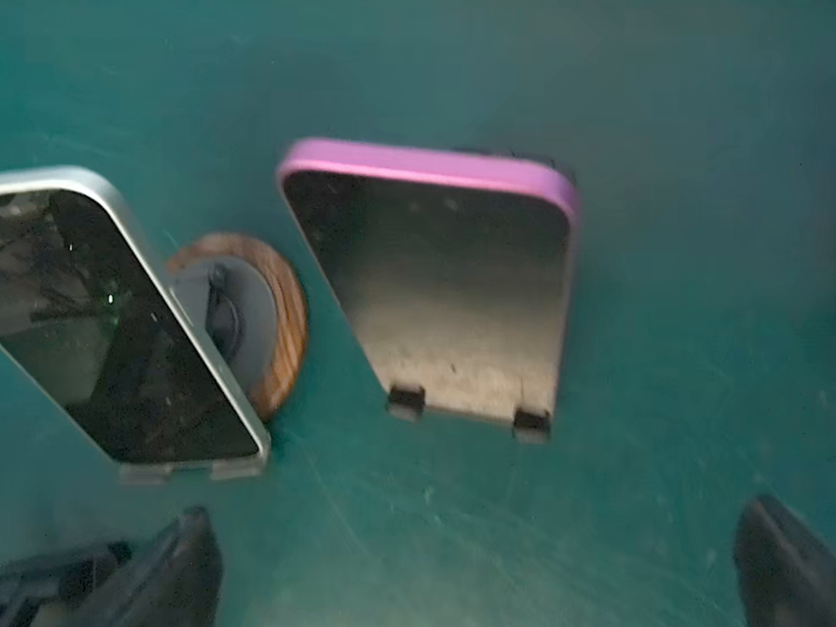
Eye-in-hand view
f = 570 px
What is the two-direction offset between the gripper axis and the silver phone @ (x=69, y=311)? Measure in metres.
Move 0.136 metres to the left and 0.024 metres down.
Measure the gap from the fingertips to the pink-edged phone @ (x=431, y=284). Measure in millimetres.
I'd put it at 76 millimetres.
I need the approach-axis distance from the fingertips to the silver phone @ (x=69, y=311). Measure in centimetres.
Estimated 10.1 centimetres.
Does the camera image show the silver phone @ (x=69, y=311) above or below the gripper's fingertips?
In the camera image, the silver phone @ (x=69, y=311) is above the gripper's fingertips.
